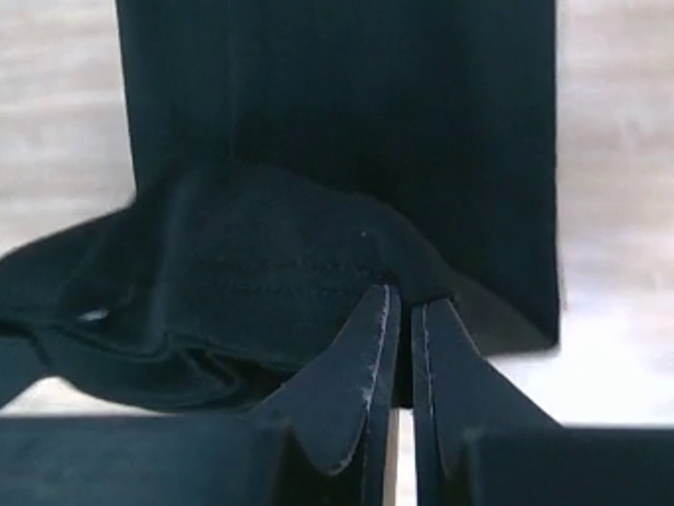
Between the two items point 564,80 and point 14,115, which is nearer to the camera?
point 564,80

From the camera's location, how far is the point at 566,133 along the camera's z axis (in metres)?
0.24

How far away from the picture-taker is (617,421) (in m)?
0.26

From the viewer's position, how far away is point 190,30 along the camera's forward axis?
282 millimetres

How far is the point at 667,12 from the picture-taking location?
225 millimetres

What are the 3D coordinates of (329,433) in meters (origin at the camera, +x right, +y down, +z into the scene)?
(-0.001, 0.018, 0.080)

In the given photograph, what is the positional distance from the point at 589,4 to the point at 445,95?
0.05 meters

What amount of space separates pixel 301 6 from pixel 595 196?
11.8cm

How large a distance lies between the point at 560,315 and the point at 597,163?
0.05 metres

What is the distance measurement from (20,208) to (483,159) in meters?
0.19

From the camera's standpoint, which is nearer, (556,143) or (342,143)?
(556,143)

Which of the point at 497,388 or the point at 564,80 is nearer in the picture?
the point at 497,388

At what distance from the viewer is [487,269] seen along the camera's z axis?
0.26 m

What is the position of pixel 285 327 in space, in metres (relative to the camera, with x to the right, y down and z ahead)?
(-0.011, 0.016, 0.168)

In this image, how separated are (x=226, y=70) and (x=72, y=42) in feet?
0.23

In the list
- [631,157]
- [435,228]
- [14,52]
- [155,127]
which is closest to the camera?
[631,157]

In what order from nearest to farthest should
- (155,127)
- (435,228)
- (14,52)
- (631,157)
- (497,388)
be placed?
(497,388)
(631,157)
(435,228)
(155,127)
(14,52)

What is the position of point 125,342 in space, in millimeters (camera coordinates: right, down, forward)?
(-51, 22, 197)

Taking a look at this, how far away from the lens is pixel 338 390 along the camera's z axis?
0.09m

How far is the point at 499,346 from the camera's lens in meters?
0.27

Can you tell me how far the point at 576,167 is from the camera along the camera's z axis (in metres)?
0.24

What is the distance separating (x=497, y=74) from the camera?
0.804 ft

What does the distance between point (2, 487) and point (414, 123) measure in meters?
0.23
